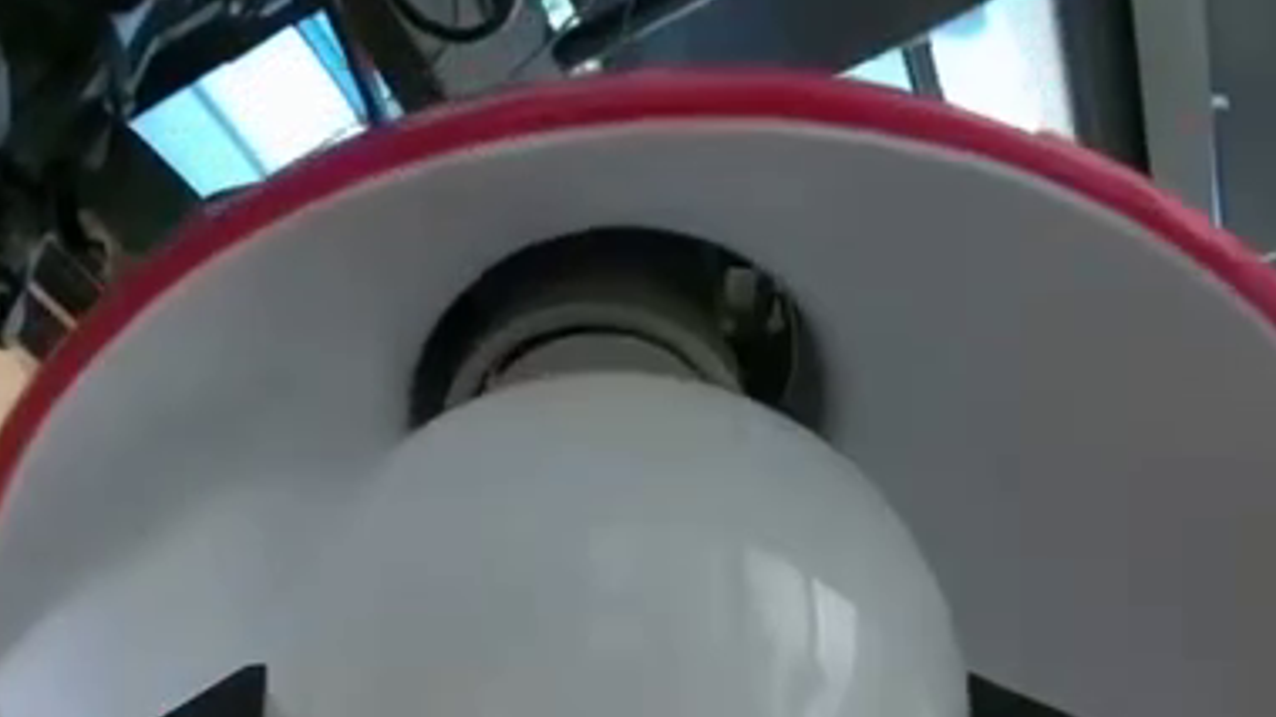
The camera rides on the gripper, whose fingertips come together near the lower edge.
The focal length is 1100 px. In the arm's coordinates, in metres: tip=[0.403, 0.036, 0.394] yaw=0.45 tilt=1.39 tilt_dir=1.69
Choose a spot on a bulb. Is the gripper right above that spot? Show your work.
Bulb: at (621, 715)
Going straight down, the gripper lands: left of the image
Offset right in the image: about -0.023 m (measured parallel to the ground, though from here the point appears right of the landing spot)
Offset up in the image: about -0.021 m
Image right, in the arm's axes = (cos(yaw), sin(yaw)) = (cos(0.45), sin(0.45)) = (0.900, 0.435)
Image up, in the arm's axes = (-sin(yaw), cos(yaw)) = (-0.435, 0.900)
Move = offset right * image right + offset up * image up = -0.023 * (0.900, 0.435) + (-0.021) * (-0.435, 0.900) = (-0.012, -0.029) m
New position = tip + move = (0.403, 0.036) + (-0.012, -0.029) = (0.391, 0.007) m
Length of the move = sqrt((-0.012)^2 + (-0.029)^2) = 0.031 m
Lined up (within 0.02 m)? 0.031 >= 0.02, so no
